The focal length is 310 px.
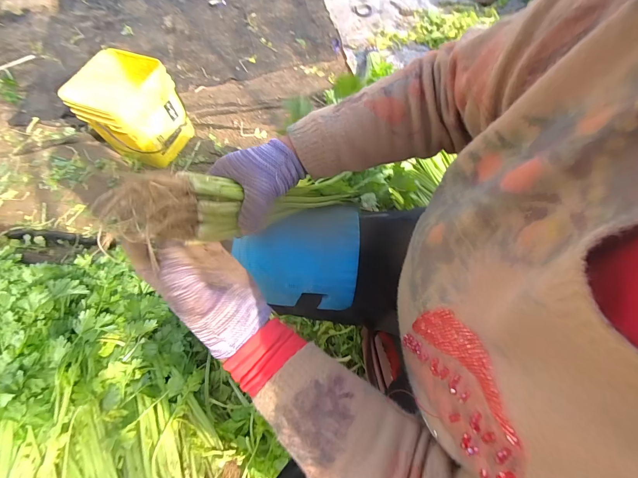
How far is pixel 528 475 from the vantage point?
15.7cm

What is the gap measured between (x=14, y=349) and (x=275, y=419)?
559 millimetres

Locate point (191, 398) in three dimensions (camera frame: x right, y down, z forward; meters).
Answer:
(-0.259, 0.325, 0.622)

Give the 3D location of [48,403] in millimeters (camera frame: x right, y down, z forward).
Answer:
(-455, 277, 516)

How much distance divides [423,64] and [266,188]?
0.704 feet

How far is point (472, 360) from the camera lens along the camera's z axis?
21.2 cm

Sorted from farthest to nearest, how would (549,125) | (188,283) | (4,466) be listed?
(4,466) > (188,283) > (549,125)

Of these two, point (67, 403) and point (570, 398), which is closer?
point (570, 398)

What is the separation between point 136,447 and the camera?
1.817ft

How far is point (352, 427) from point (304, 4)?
75.31 inches

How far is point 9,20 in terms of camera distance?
1.574 metres

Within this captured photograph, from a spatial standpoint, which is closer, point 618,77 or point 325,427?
point 618,77

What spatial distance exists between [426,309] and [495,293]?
0.069m

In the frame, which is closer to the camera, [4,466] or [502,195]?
[502,195]

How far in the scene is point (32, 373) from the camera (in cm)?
52.4

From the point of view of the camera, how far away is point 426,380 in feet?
0.803

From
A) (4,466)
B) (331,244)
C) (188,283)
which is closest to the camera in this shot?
(188,283)

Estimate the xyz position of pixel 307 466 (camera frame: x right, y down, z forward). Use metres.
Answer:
(-0.010, 0.189, 0.254)

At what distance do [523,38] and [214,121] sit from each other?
1.137m

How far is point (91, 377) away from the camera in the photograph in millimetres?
573

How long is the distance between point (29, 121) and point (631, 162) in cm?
169.7

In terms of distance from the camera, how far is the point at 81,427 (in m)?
0.540

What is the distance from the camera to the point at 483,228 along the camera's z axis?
22.7 centimetres
